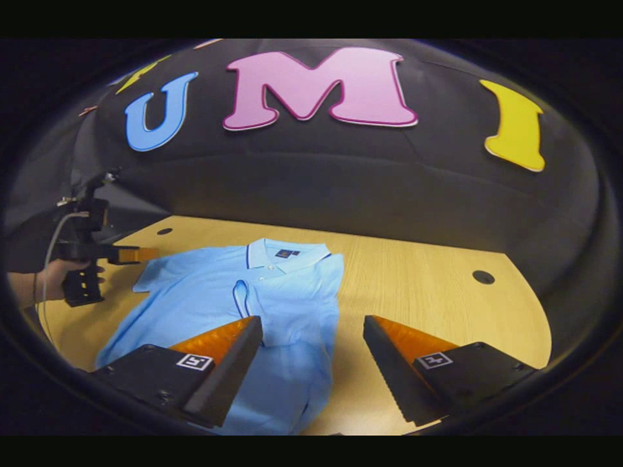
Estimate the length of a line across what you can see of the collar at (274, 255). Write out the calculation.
Real size ≈ 15.5 cm
Opposite edges: (246, 253), (320, 260)
Size in pixels = √((320 − 246)² + (260 − 253)²) = 74 px
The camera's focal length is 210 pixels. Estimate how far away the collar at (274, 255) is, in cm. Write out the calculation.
Distance from the camera = focal length × real size ÷ size in pixels = 210 × 15.5 ÷ 74 = 44.0 cm
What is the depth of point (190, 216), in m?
0.62
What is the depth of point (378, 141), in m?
0.34
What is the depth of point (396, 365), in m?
0.09
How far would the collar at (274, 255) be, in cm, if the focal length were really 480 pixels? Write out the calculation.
Distance from the camera = focal length × real size ÷ size in pixels = 480 × 15.5 ÷ 74 = 100.5 cm
